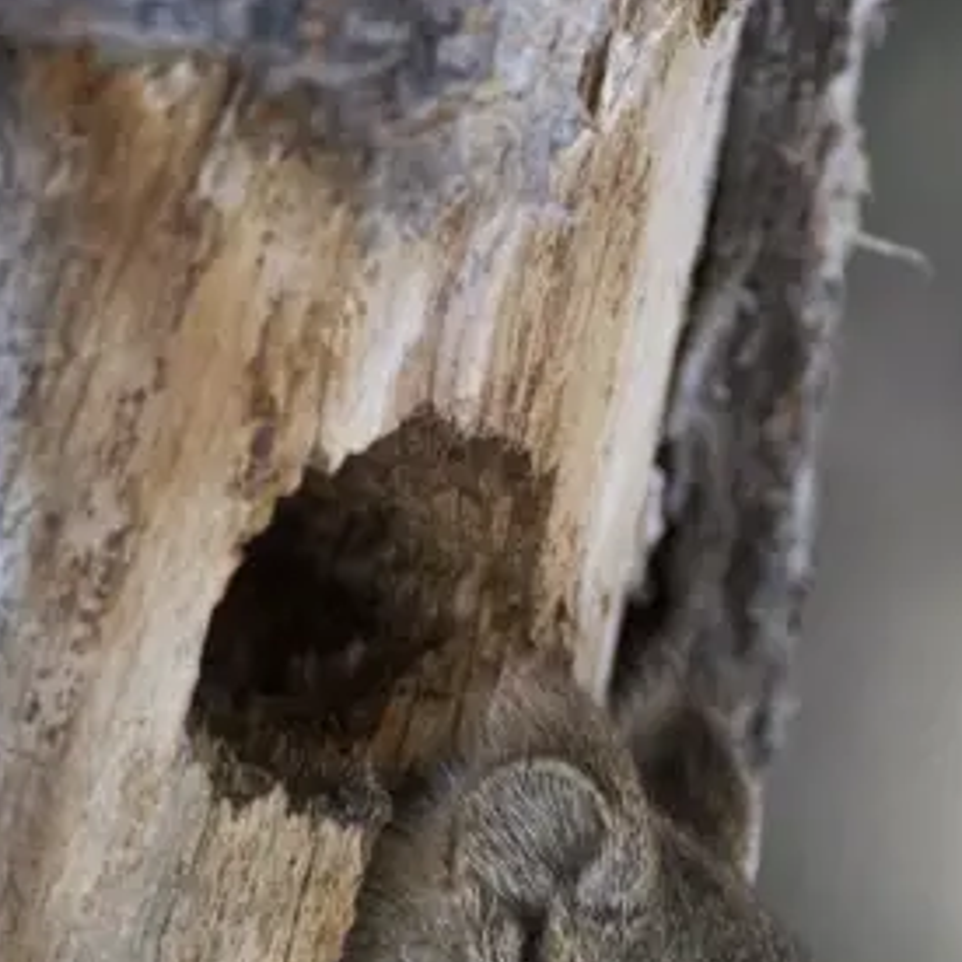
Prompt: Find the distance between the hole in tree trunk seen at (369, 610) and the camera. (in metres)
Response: 0.284

